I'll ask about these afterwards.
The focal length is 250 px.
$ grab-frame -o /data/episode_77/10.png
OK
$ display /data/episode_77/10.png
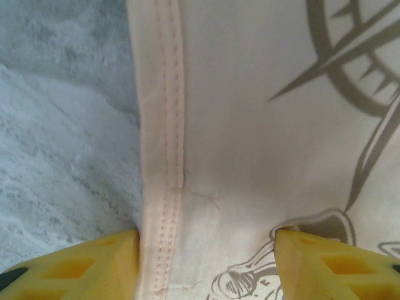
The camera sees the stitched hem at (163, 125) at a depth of 7.2 centimeters.
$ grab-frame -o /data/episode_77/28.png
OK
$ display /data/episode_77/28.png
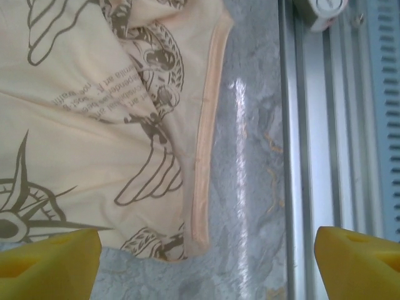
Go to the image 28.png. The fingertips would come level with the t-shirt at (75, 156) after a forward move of 7.6 centimeters.
